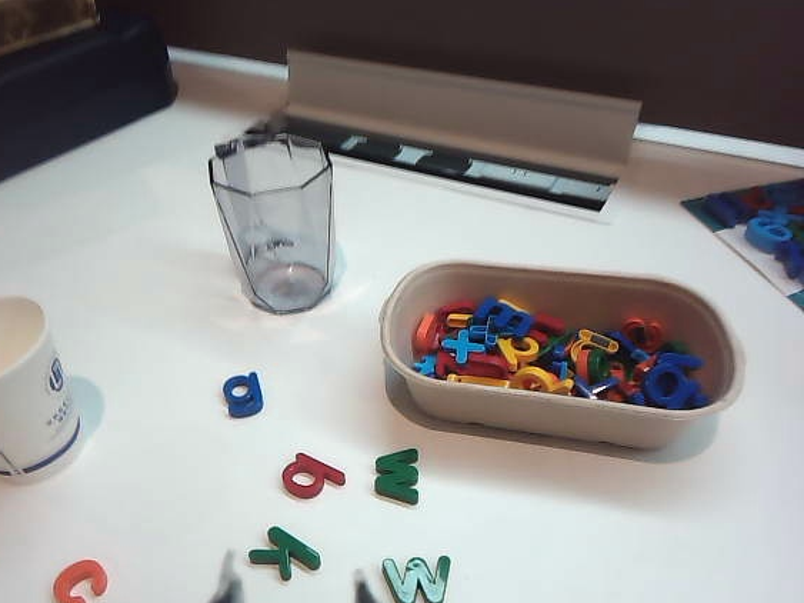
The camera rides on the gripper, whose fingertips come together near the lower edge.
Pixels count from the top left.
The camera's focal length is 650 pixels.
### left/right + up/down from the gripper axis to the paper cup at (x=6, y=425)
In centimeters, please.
Left by 17.1 centimeters, down by 12.8 centimeters

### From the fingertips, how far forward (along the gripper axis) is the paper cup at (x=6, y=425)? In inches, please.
~7.5 inches

